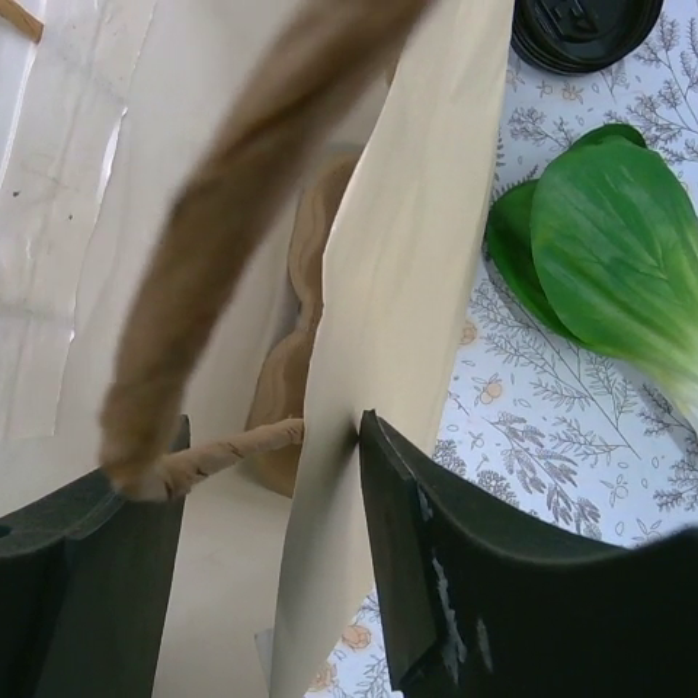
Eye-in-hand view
Laterally, the black lid near (567, 37) lies away from the gripper tips by 18.0 centimetres right.
Relative to the end effector, the green leaf near (617, 243) falls on the right.
Seen from the camera, the green leaf near (617, 243) lies at a depth of 31.0 centimetres.
The approach depth from the fingertips to the black lid near (567, 37) is about 29.9 centimetres.
